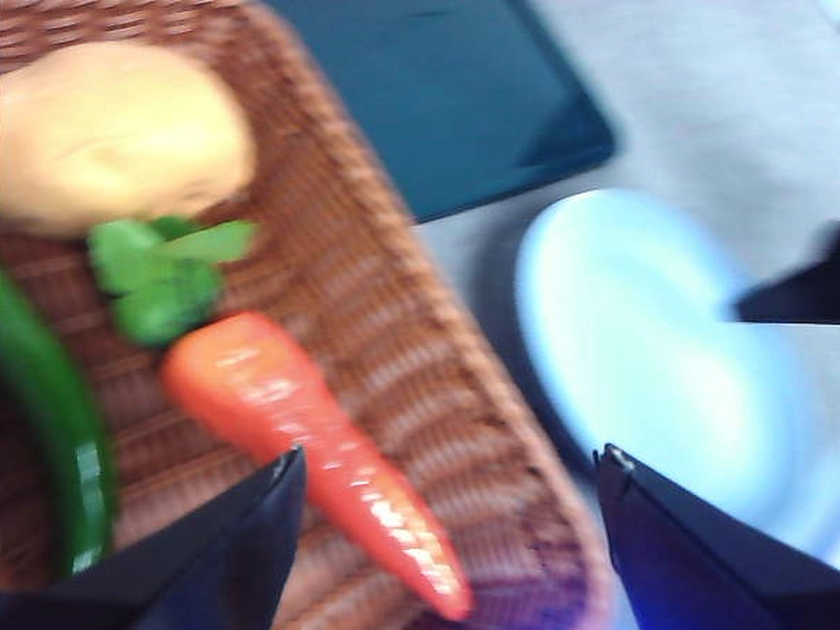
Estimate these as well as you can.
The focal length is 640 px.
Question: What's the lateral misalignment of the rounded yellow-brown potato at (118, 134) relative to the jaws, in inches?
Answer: left: 4.2 inches

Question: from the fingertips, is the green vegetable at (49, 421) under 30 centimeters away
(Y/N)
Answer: Y

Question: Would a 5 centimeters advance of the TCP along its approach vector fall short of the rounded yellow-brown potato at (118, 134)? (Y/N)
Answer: Y

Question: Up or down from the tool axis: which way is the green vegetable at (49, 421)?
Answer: down

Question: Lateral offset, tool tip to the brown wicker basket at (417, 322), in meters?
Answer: left: 0.014 meters

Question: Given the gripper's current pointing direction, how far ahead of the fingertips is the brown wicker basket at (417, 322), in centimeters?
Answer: about 11.7 centimeters

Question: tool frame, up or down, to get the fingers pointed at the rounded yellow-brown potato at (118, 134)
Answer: up

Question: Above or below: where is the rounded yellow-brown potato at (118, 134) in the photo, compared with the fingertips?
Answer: above

